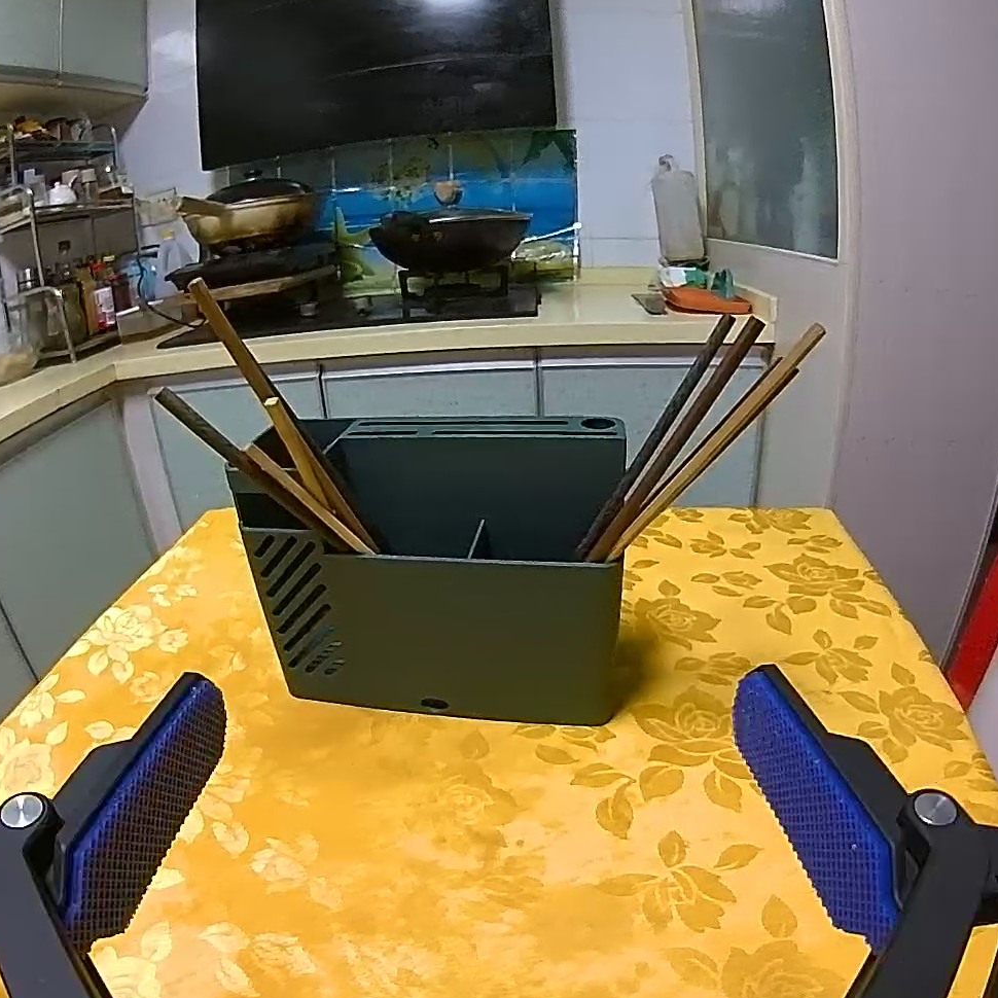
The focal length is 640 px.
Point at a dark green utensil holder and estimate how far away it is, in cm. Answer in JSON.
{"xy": [475, 614], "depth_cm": 33.0}
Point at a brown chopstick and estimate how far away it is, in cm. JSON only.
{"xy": [779, 377], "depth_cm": 22.9}
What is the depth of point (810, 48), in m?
0.598
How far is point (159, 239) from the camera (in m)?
1.466
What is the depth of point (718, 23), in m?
0.957
